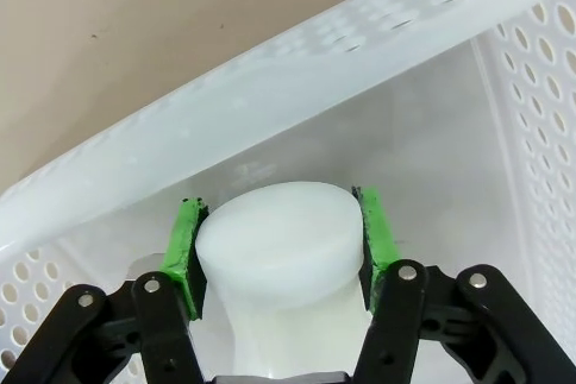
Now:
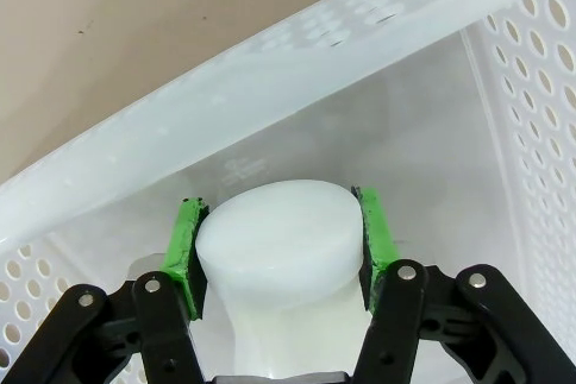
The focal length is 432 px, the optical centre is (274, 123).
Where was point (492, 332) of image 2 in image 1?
on the gripper
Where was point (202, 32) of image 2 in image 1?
[215, 37]
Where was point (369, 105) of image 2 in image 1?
[379, 111]
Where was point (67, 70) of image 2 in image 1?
[79, 73]
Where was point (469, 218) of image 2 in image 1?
[476, 223]
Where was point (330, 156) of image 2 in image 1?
[340, 161]
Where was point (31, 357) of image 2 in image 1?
on the gripper
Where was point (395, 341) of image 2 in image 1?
on the gripper
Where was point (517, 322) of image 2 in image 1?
on the gripper
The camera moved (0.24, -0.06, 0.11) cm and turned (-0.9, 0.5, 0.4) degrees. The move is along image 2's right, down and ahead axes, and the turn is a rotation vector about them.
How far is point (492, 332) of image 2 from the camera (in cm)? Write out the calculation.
Match in image 1: it moves with the camera, so can't triangulate
Estimated depth ≈ 7.8 cm
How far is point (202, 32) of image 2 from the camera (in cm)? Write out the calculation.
Match in image 1: (215, 37)
Lens distortion: small
Without the rotation = (215, 37) rotated by (0.9, -0.5, -0.4) degrees = (210, 30)
Disparity in x = 210 − 202 = 8 px, too small to triangulate
Estimated depth ≈ 13.1 cm
